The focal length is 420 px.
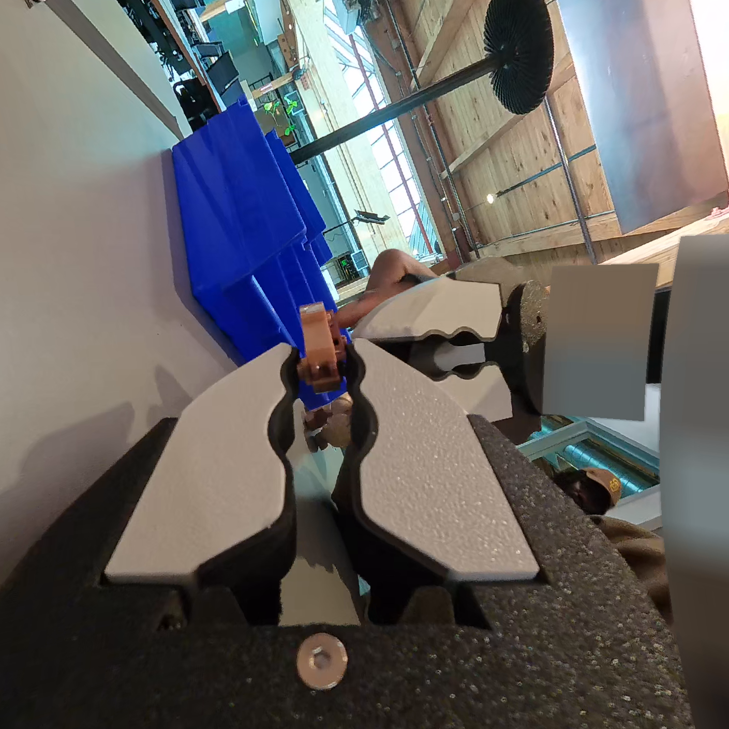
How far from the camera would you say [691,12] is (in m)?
2.019

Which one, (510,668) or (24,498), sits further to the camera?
(24,498)

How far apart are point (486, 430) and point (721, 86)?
2.728 m

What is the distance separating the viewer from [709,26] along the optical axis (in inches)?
77.21

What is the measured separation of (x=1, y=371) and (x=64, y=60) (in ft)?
0.898

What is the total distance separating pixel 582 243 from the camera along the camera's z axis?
160.16 inches

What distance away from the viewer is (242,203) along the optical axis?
356 mm

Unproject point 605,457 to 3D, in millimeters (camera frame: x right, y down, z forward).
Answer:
(1929, 766, 3592)

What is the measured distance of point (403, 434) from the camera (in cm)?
9.0

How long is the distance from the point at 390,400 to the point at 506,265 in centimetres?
15.1

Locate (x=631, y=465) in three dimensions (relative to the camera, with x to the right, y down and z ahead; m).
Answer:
(1.989, 0.779, 3.358)

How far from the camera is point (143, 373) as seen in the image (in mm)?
194

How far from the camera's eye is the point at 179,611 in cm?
5.8

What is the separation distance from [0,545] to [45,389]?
0.053 m

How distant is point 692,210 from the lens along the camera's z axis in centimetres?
249.8

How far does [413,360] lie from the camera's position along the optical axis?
21.1 centimetres

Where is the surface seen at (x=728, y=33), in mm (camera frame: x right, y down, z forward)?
(1467, -1351, 1913)

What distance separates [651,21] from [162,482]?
9.207 ft

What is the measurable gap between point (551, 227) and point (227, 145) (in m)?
4.570
